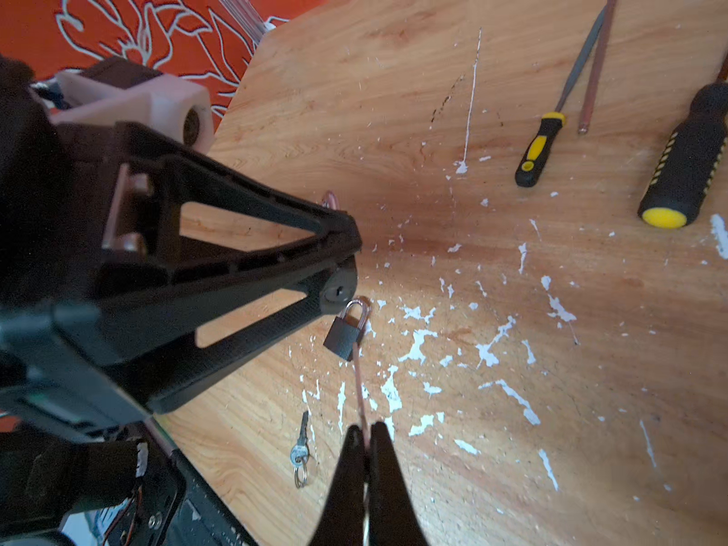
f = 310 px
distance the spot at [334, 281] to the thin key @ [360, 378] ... 17 centimetres
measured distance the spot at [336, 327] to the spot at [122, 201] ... 22 centimetres
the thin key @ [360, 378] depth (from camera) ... 27 centimetres
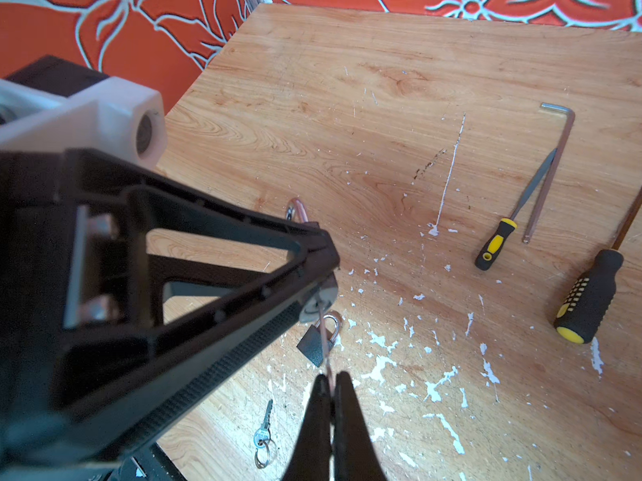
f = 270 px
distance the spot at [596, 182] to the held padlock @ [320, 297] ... 36 centimetres
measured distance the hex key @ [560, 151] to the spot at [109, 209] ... 42 centimetres
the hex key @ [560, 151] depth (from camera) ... 30 centimetres
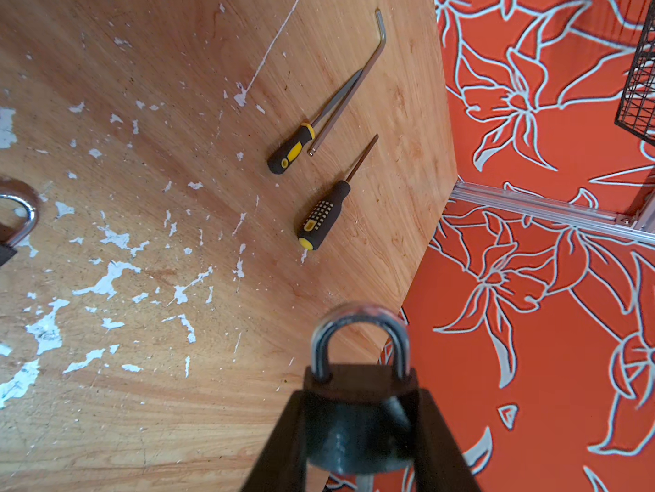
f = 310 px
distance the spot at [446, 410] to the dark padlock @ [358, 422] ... 66 centimetres
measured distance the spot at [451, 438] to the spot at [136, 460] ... 31 centimetres
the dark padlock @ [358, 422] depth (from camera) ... 8 centimetres
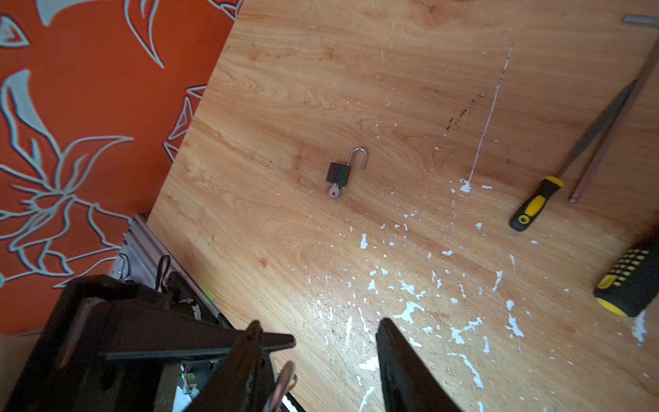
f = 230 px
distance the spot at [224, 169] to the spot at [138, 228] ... 30 centimetres
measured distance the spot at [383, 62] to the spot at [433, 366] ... 39 centimetres
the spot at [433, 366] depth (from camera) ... 26 centimetres
